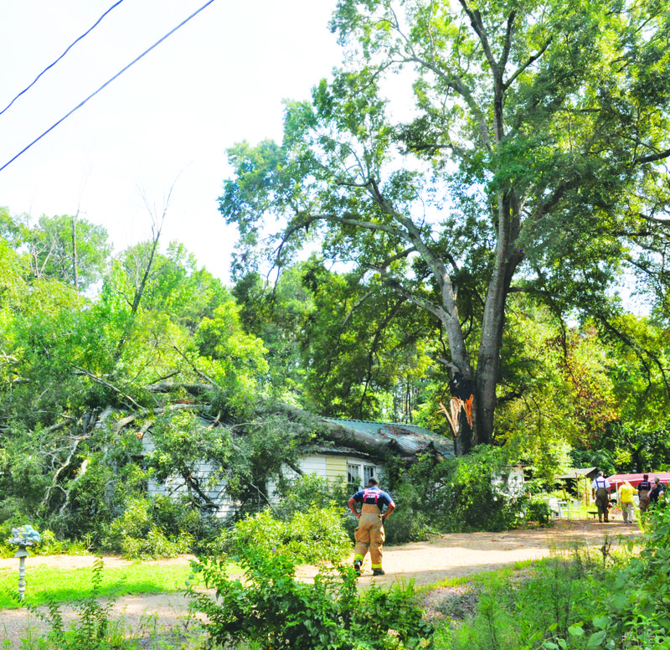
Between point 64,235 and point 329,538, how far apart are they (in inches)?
1551

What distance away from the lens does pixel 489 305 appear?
22.4 meters

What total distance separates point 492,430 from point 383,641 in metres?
17.6

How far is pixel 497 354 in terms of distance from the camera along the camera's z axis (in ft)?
74.0

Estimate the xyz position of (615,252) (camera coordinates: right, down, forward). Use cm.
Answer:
(868, -224, 1980)

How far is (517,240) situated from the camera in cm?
1850

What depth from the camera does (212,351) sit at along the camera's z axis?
124 feet

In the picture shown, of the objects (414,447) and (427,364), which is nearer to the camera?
(414,447)

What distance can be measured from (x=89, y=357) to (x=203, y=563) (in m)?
14.3

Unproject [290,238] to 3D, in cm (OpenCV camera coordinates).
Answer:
(-172, -333, 2453)

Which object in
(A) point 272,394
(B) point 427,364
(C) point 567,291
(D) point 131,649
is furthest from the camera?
(B) point 427,364

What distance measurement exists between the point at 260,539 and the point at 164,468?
3.34 metres

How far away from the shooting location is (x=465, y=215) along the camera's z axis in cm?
2495

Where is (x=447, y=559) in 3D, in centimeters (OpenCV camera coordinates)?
(227, 474, 1291)

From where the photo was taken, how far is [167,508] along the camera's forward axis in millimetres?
13992

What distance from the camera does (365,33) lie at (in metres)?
23.1

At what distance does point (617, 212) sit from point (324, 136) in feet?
33.3

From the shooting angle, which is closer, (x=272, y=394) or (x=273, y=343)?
(x=272, y=394)

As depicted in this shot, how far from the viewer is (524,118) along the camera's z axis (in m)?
18.4

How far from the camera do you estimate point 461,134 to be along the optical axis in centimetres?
2472

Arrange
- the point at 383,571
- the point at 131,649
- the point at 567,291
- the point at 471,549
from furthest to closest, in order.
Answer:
the point at 567,291 > the point at 471,549 > the point at 383,571 > the point at 131,649

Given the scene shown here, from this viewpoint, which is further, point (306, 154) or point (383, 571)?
point (306, 154)

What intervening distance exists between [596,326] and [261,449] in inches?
527
